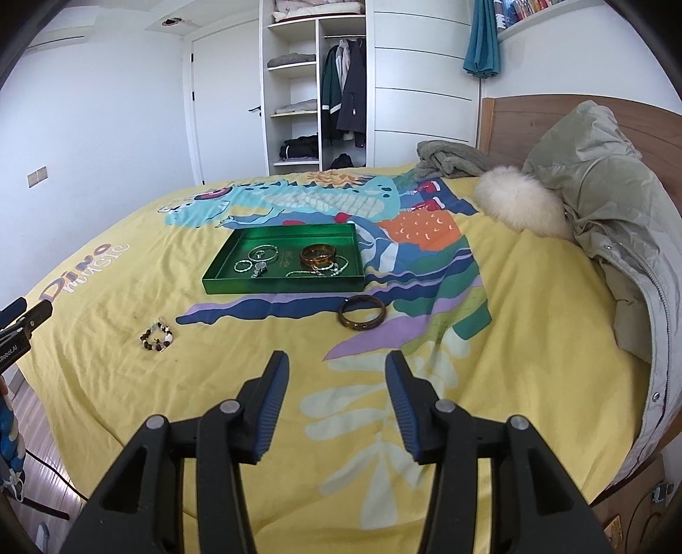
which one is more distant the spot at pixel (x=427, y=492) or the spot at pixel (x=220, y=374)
The spot at pixel (x=220, y=374)
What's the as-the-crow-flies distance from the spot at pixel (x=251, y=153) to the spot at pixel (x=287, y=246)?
Roughly 208 cm
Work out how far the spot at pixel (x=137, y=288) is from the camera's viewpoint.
Roughly 47 cm
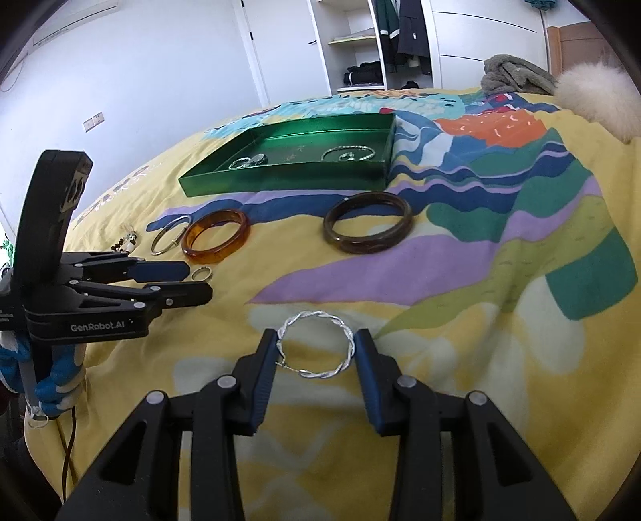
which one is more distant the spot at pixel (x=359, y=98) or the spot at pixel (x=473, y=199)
The spot at pixel (x=359, y=98)
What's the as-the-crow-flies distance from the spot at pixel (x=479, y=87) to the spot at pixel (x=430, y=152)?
Roughly 93 cm
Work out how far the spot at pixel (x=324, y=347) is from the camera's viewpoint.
Roughly 12 cm
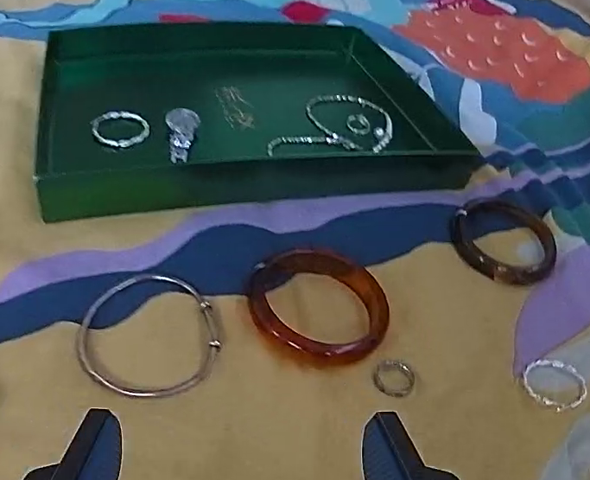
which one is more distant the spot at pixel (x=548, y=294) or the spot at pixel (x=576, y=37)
The spot at pixel (x=576, y=37)
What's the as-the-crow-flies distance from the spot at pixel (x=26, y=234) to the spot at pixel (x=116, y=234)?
Roughly 5 cm
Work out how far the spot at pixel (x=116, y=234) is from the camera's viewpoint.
Roughly 29 cm
